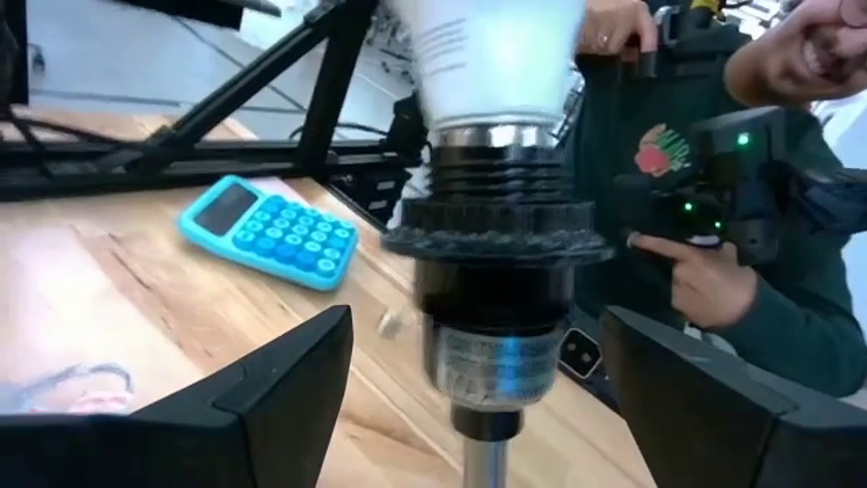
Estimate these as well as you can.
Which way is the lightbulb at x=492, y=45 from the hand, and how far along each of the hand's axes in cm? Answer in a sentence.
Relative to the gripper's fingertips, the lightbulb at x=492, y=45 is positioned 0.1 centimeters right, 6.4 centimeters up and 0.4 centimeters forward.
